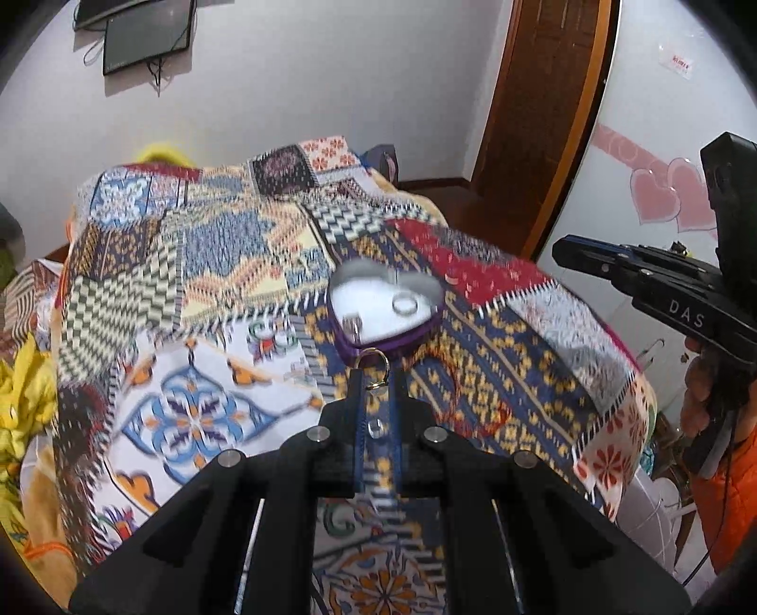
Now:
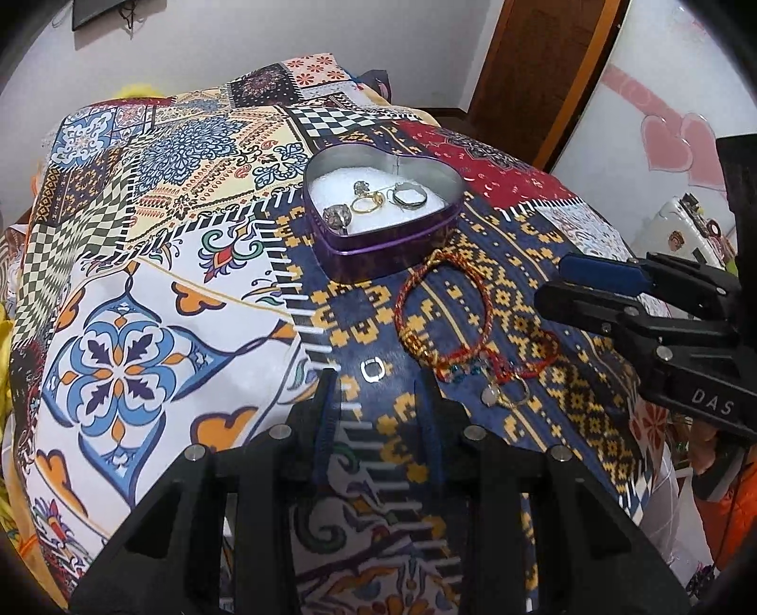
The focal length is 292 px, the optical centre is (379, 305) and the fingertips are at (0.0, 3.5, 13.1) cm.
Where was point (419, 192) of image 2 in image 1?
[411, 300]
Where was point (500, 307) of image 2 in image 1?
[467, 387]
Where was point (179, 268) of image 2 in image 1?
[232, 351]
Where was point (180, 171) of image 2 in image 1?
[223, 264]
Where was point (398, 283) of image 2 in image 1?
[394, 368]
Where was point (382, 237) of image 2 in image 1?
[384, 340]
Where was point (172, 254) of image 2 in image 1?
[226, 339]
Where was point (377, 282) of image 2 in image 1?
[380, 368]
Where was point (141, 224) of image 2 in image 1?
[193, 306]
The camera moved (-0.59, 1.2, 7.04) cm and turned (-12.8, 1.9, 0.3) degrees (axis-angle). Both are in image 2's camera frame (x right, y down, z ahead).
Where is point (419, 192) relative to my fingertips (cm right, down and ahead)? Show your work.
Same point in image 1: (411, 300)
Lens distortion: too large to triangulate
Depth ≈ 17.6 cm
Right of the camera ≈ 2.6 cm
Down from the camera ≈ -7.2 cm
From the fingertips = (right, down, depth) − fingertips = (2.6, -7.2, 17.6) − (0.0, 3.5, 13.1) = (2.6, -10.7, 4.5) cm
Between the fingers? no
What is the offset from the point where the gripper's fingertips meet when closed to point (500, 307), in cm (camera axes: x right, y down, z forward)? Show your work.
Same point in image 1: (467, 387)
Lens distortion: small
Corrected for the turn = (467, 387) rotated by (12.8, -1.9, -0.3) degrees = (454, 319)
Disparity in x = 454 − 500 = -46 px
Pixels from centre = 454 − 379 = 75 px
Depth = (focal length × move right − pixels from centre × move ahead) ÷ disparity = (292 × (-0.59) − 75 × 7.04) ÷ (-46) = (-172.28 − 528) ÷ (-46) = -700.28 ÷ (-46) = 15.2 cm
Right of the camera ≈ 6.7 cm
Down from the camera ≈ 0.1 cm
From the fingertips = (right, down, depth) − fingertips = (6.7, 0.1, 15.2) − (0.0, 3.5, 13.1) = (6.7, -3.4, 2.1) cm
Between the fingers? no
